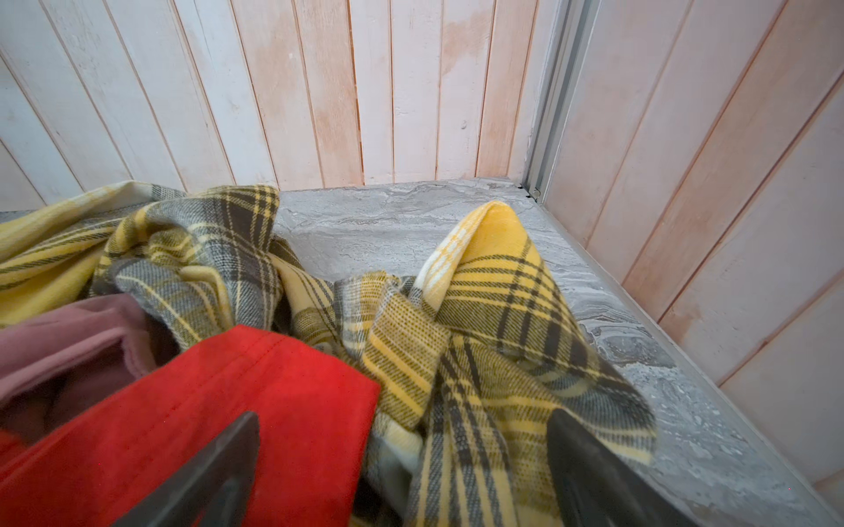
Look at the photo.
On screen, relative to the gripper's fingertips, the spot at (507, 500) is lower.
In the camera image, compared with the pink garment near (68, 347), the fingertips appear lower.
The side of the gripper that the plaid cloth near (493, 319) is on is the right.
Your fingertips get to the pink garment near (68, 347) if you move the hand 12.9 centimeters left, 0.7 centimeters up and 2.7 centimeters forward.
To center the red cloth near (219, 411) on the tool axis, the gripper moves 5.6 centimeters left and 0.7 centimeters up.
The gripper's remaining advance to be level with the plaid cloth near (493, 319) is 4.9 centimeters.
